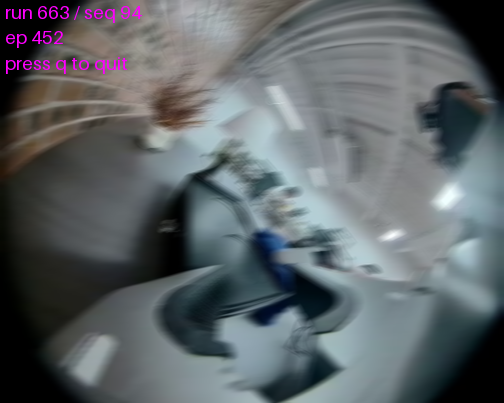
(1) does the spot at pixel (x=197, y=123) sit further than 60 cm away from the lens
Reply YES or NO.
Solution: NO
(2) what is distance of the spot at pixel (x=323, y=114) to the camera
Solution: 196 cm
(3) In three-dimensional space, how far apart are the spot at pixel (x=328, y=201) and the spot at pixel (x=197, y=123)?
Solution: 481 cm
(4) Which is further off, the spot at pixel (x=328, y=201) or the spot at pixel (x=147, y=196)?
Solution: the spot at pixel (x=328, y=201)
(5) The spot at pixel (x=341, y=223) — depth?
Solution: 366 cm
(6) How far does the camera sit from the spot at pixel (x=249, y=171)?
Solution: 351 cm
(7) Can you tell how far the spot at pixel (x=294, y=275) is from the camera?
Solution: 10 cm
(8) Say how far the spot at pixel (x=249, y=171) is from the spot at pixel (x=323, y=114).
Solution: 241 cm
